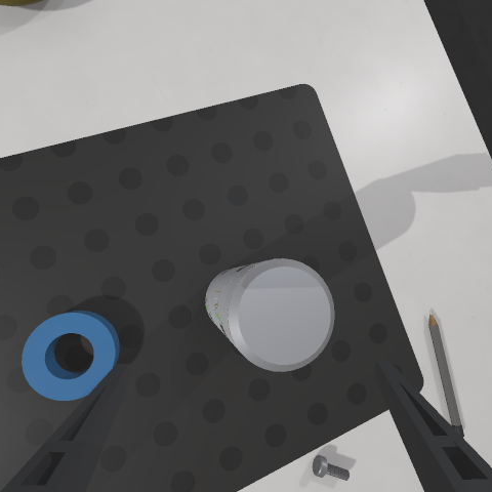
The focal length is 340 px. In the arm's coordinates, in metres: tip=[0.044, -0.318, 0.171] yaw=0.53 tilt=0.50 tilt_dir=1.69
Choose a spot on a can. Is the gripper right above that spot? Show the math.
Can: at (273, 313)
Spot straight below the gripper: (204, 313)
Offset right in the image ≈ 0.020 m
Offset up in the image ≈ 0.011 m
Image right, in the arm's axes = (cos(yaw), sin(yaw)) = (cos(0.53), sin(0.53)) = (0.863, 0.506)
Image up, in the arm's axes = (-sin(yaw), cos(yaw)) = (-0.506, 0.863)
Move = offset right × image right + offset up × image up = 0.020 × (0.863, 0.506) + 0.011 × (-0.506, 0.863) = (0.012, 0.020) m
Target = tip + move = (0.044, -0.318) + (0.012, 0.020) = (0.056, -0.298) m
Length of the move = √(0.012² + 0.020²) = 0.023 m
Lined up (within 0.02 m)? 0.023 ≥ 0.02, so no
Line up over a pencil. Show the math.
Pencil: at (445, 375)
Spot straight below the gripper: (204, 313)
Offset right in the image ≈ 0.222 m
Offset up in the image ≈ -0.065 m
Image right, in the arm's axes = (cos(yaw), sin(yaw)) = (cos(0.53), sin(0.53)) = (0.863, 0.506)
Image up, in the arm's axes = (-sin(yaw), cos(yaw)) = (-0.506, 0.863)
Move = offset right × image right + offset up × image up = 0.222 × (0.863, 0.506) + (-0.065) × (-0.506, 0.863) = (0.224, 0.056) m
Target = tip + move = (0.044, -0.318) + (0.224, 0.056) = (0.268, -0.262) m
Length of the move = √(0.224² + 0.056²) = 0.231 m
Lined up to begin with (within 0.02 m)? 0.231 ≥ 0.02, so no
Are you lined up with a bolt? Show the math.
Bolt: at (328, 469)
Spot straight below the gripper: (204, 313)
Offset right in the image ≈ 0.100 m
Offset up in the image ≈ -0.130 m
Image right, in the arm's axes = (cos(yaw), sin(yaw)) = (cos(0.53), sin(0.53)) = (0.863, 0.506)
Image up, in the arm's axes = (-sin(yaw), cos(yaw)) = (-0.506, 0.863)
Move = offset right × image right + offset up × image up = 0.100 × (0.863, 0.506) + (-0.130) × (-0.506, 0.863) = (0.152, -0.062) m
Target = tip + move = (0.044, -0.318) + (0.152, -0.062) = (0.196, -0.380) m
Length of the move = √(0.152² + (-0.062)²) = 0.164 m
Lined up (within 0.02 m)? 0.164 ≥ 0.02, so no
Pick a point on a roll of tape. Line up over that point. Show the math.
Roll of tape: at (47, 366)
Spot straight below the gripper: (204, 313)
Offset right in the image ≈ -0.112 m
Offset up in the image ≈ -0.031 m
Image right, in the arm's axes = (cos(yaw), sin(yaw)) = (cos(0.53), sin(0.53)) = (0.863, 0.506)
Image up, in the arm's axes = (-sin(yaw), cos(yaw)) = (-0.506, 0.863)
Move = offset right × image right + offset up × image up = -0.112 × (0.863, 0.506) + (-0.031) × (-0.506, 0.863) = (-0.081, -0.083) m
Target = tip + move = (0.044, -0.318) + (-0.081, -0.083) = (-0.037, -0.401) m
Length of the move = √((-0.081)² + (-0.083)²) = 0.116 m
Lined up to begin with (within 0.02 m)? 0.116 ≥ 0.02, so no
